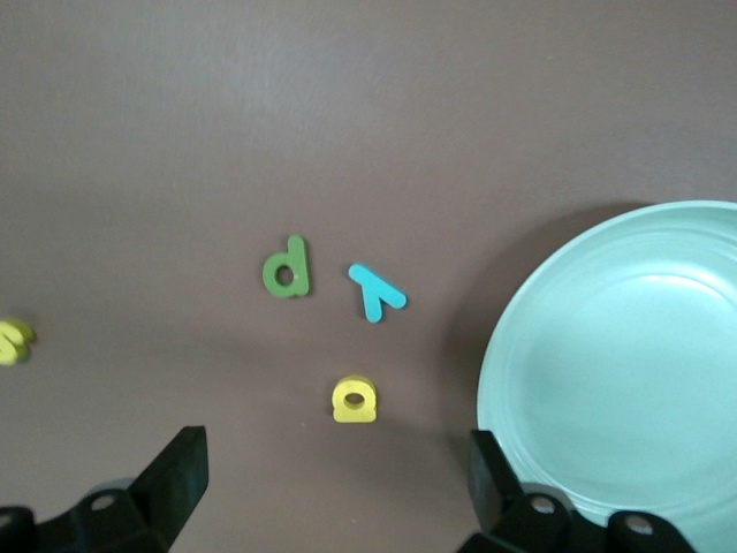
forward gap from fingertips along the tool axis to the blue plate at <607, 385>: 7.8 cm
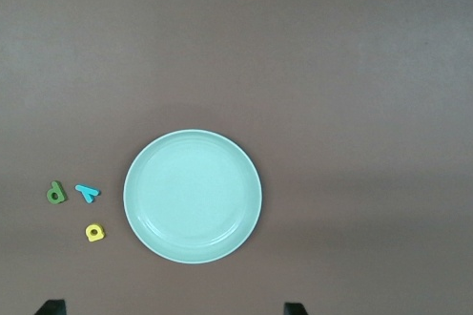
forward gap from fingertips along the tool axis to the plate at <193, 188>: 38.7 cm
